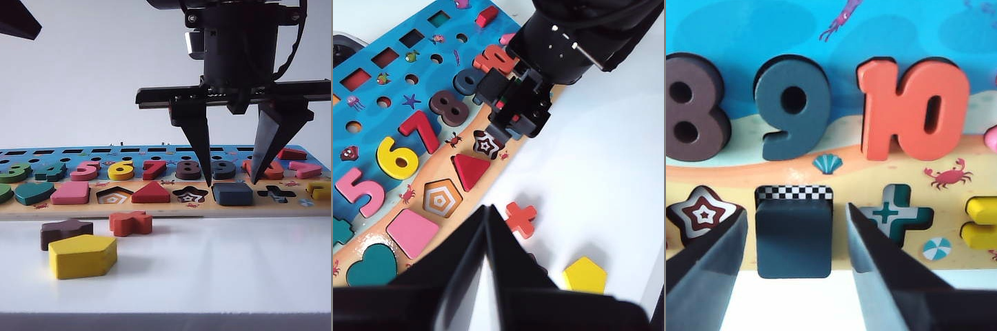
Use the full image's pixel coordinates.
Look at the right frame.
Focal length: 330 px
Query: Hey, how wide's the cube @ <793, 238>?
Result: Just about 32 millimetres.
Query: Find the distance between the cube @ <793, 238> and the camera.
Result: Its depth is about 139 millimetres.
